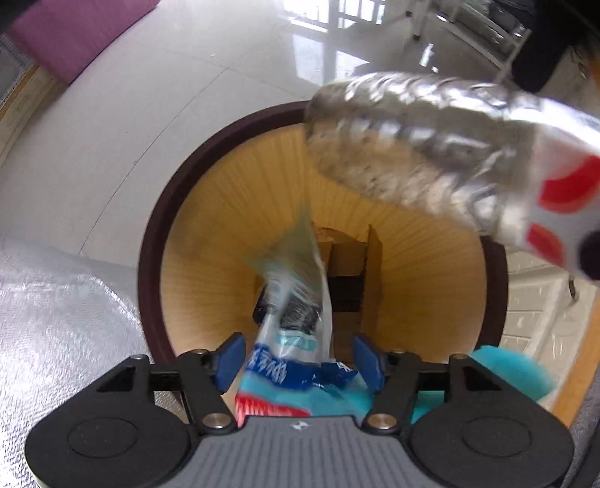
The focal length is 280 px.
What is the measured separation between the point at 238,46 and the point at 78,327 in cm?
106.6

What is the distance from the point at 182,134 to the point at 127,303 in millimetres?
643

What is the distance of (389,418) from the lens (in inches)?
2.37

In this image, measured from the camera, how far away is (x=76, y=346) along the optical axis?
189 mm

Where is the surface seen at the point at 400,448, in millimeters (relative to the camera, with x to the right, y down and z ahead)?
(24, 41, 52)

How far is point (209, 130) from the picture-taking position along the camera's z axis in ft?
2.39

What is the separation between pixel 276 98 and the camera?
732 mm

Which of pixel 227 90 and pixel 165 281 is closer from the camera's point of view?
pixel 165 281

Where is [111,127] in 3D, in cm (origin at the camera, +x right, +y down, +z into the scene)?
(-69.6, -54.1, 76.1)

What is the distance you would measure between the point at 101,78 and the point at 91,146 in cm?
45.1

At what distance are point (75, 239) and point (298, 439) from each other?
100.8cm

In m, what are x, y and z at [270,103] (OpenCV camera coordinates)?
(-0.085, -0.510, 0.732)

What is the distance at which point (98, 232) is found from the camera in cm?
70.8

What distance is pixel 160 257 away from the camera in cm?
15.1

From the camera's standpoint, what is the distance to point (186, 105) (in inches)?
29.44

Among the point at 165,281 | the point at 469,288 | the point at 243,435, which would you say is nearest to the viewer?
the point at 243,435

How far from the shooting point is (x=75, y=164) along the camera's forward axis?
753mm

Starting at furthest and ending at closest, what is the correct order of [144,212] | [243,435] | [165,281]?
[144,212] → [165,281] → [243,435]

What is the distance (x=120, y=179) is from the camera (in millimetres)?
725

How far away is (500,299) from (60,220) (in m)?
1.17

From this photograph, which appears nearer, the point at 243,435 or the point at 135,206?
the point at 243,435

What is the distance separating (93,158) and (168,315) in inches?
39.19

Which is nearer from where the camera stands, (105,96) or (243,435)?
(243,435)
